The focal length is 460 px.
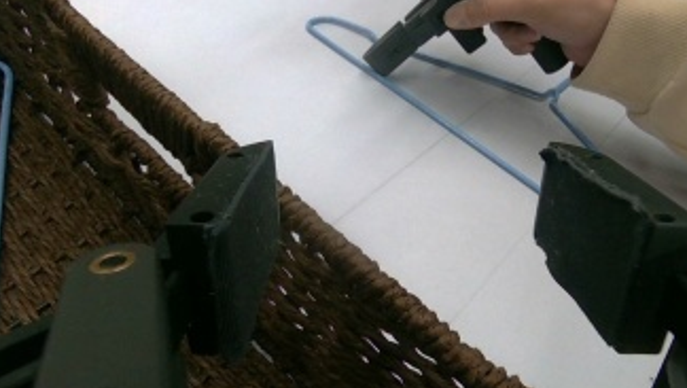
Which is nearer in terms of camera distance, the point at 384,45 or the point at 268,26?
the point at 384,45

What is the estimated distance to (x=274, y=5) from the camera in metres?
0.419

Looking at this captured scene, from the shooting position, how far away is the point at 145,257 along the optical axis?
0.077 m

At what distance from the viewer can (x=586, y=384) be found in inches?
9.47

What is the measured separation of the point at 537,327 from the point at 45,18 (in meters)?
0.289

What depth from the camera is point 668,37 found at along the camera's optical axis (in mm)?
280

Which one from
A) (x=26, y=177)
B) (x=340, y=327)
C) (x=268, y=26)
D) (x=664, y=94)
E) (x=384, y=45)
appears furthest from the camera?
(x=268, y=26)

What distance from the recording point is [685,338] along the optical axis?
6.6cm

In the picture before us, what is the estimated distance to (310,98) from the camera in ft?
1.155

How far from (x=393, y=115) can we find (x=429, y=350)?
0.250 m

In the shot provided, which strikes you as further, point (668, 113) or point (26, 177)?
point (668, 113)

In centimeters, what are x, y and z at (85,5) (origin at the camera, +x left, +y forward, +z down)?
(19.9, 38.0, -14.6)

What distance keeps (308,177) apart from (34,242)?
0.152 meters

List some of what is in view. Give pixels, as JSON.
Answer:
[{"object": "pinched hanger", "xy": [429, 111]}]

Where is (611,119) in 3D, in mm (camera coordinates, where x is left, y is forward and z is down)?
(-237, 391, -66)

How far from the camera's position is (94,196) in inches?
10.66

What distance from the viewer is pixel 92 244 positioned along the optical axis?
9.94 inches
